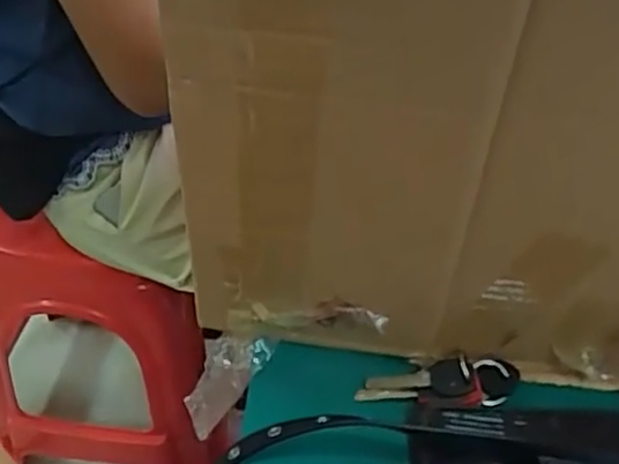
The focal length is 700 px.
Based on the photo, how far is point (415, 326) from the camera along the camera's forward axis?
1.534 feet

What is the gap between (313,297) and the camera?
0.46 metres

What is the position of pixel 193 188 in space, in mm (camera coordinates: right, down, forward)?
(-69, -26, 416)

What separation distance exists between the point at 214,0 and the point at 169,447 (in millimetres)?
795

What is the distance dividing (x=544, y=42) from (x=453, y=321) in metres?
0.21

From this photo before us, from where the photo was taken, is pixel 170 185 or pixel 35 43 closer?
pixel 35 43

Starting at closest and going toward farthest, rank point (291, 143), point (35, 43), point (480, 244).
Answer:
1. point (291, 143)
2. point (480, 244)
3. point (35, 43)

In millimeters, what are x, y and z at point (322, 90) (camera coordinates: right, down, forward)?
(6, -69, 344)

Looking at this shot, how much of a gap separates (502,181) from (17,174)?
58.4cm

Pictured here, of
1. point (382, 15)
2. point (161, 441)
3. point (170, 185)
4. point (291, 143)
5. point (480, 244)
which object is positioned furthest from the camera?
point (161, 441)

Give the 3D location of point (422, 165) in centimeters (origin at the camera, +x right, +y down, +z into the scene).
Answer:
(5.8, -3.4, 36.6)

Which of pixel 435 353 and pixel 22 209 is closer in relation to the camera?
pixel 435 353

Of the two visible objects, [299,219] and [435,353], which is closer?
[299,219]

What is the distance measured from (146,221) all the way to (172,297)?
178 mm

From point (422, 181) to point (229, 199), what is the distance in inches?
4.46

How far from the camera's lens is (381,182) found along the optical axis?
37.6cm

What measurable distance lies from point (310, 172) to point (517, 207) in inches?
4.59

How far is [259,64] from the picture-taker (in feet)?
1.12

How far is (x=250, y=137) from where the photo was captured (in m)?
0.38

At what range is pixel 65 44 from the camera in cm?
62.4

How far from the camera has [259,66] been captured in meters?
0.34

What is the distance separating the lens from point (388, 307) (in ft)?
1.51

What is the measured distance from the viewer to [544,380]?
1.618 ft
